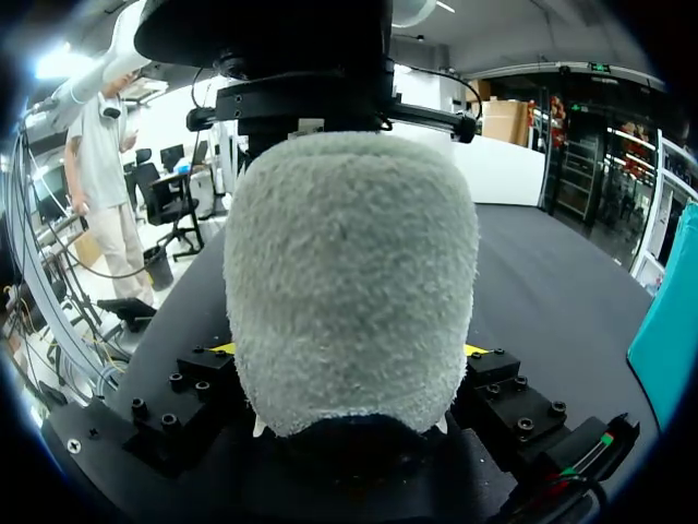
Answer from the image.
viewer distance to the spot at pixel (303, 111): 9 cm
viewer distance to the spot at pixel (207, 198): 195 cm
viewer distance to the spot at pixel (385, 118): 10 cm
viewer distance to the spot at pixel (369, 183): 5 cm
